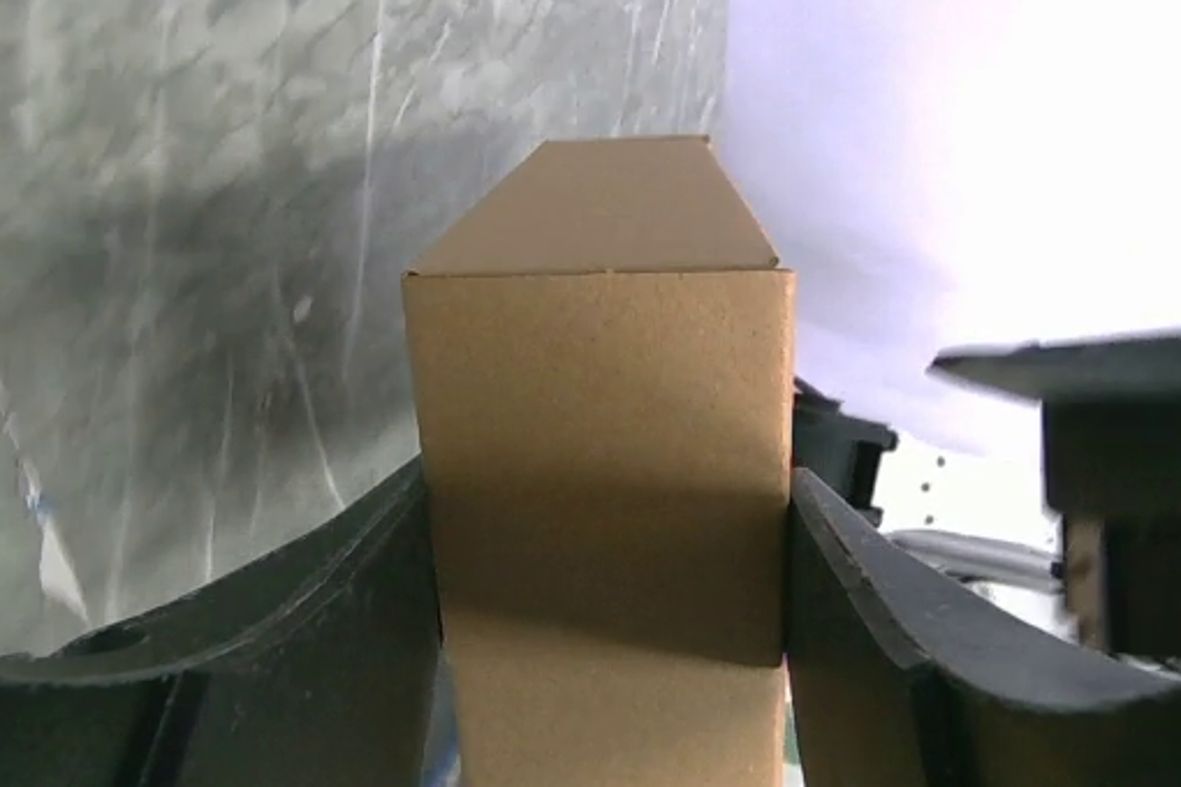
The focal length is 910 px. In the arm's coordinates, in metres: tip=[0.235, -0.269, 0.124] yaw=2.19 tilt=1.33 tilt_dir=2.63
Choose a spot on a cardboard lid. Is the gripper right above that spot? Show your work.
Cardboard lid: at (617, 204)
Spot straight below the gripper: (67, 388)
Offset right in the image: about 0.027 m
Offset up in the image: about 0.037 m
Image right, in the arm's axes = (cos(yaw), sin(yaw)) = (cos(2.19), sin(2.19)) = (-0.580, 0.814)
Image up, in the arm's axes = (-sin(yaw), cos(yaw)) = (-0.814, -0.580)
Move = offset right * image right + offset up * image up = 0.027 * (-0.580, 0.814) + 0.037 * (-0.814, -0.580) = (-0.046, 0.001) m
Goal = tip + move = (0.235, -0.269) + (-0.046, 0.001) = (0.189, -0.268) m
Length of the move = sqrt((-0.046)^2 + 0.001^2) = 0.046 m
Lined up (within 0.02 m)? 0.046 >= 0.02, so no
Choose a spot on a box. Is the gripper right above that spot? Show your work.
Box: at (600, 318)
Spot straight below the gripper: (67, 388)
Offset right in the image: about -0.017 m (as if seen from straight overhead; perspective puts the point's pixel right of the landing spot)
Offset up in the image: about 0.035 m
Image right, in the arm's axes = (cos(yaw), sin(yaw)) = (cos(2.19), sin(2.19)) = (-0.580, 0.814)
Image up, in the arm's axes = (-sin(yaw), cos(yaw)) = (-0.814, -0.580)
Move = offset right * image right + offset up * image up = -0.017 * (-0.580, 0.814) + 0.035 * (-0.814, -0.580) = (-0.019, -0.034) m
Goal = tip + move = (0.235, -0.269) + (-0.019, -0.034) = (0.216, -0.303) m
Length of the move = sqrt((-0.019)^2 + (-0.034)^2) = 0.039 m
Lined up (within 0.02 m)? 0.039 >= 0.02, so no
